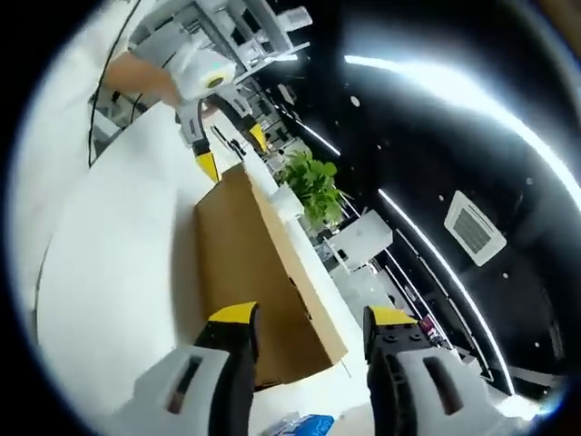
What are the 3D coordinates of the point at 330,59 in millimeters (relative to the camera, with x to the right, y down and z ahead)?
(427, -2807, 2398)

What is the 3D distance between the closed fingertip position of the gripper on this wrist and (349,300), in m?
1.097

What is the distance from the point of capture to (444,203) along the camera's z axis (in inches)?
91.93

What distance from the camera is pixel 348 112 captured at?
327.5 centimetres

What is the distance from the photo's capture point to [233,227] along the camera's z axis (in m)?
0.220

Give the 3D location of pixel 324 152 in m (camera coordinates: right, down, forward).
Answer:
(0.492, -1.859, 4.867)

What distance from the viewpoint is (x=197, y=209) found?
0.283m

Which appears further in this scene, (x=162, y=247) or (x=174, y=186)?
(x=174, y=186)

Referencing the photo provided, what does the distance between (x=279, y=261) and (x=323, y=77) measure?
4.069 meters

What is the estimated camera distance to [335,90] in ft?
10.053

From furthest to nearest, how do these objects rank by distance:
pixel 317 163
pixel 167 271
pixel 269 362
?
pixel 317 163 → pixel 167 271 → pixel 269 362

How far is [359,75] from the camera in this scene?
2239 mm

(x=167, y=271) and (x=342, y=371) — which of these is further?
(x=342, y=371)

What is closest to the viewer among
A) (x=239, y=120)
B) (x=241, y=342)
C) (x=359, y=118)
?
(x=241, y=342)

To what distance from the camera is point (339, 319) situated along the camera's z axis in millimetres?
682

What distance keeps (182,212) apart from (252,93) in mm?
6185

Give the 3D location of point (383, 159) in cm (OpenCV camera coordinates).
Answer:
(148.4, -119.5, 332.4)

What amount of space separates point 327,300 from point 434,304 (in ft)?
17.987

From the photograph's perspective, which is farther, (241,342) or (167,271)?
(167,271)

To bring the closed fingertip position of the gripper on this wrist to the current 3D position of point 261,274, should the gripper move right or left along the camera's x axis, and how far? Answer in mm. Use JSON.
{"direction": "left", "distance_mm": 53}

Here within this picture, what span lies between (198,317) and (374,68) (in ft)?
9.719

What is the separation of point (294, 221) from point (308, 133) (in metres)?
4.332

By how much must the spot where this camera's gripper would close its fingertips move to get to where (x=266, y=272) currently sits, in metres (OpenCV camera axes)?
(-0.048, -0.007, 0.044)

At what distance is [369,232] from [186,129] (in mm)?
5727

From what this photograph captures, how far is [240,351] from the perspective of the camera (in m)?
0.063

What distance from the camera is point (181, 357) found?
1.85 inches

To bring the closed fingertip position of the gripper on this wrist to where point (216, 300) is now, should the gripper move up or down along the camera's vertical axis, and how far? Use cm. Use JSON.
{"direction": "down", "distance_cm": 3.1}
